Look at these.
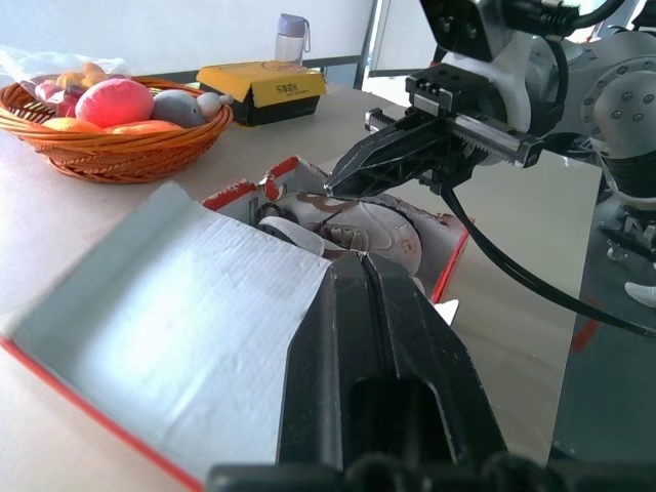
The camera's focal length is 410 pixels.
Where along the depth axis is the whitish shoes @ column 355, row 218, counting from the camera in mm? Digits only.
346
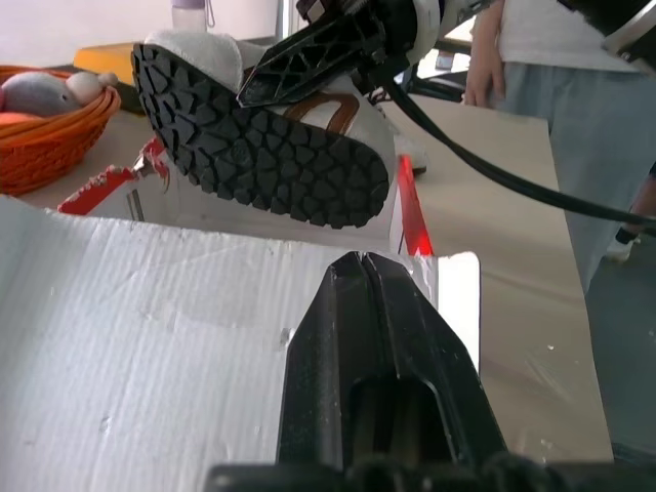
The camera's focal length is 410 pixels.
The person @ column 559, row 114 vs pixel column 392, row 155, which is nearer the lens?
pixel column 392, row 155
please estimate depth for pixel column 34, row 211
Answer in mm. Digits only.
150
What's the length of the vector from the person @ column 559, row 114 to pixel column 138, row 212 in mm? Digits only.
880
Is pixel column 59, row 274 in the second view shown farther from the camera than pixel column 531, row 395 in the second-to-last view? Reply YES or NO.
NO.
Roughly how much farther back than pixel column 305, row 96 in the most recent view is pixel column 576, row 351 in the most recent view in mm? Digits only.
96
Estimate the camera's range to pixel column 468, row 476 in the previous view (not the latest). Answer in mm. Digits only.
53
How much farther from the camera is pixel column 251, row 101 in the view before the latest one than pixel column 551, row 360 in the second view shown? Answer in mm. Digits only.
390
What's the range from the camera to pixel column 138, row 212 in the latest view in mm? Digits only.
225
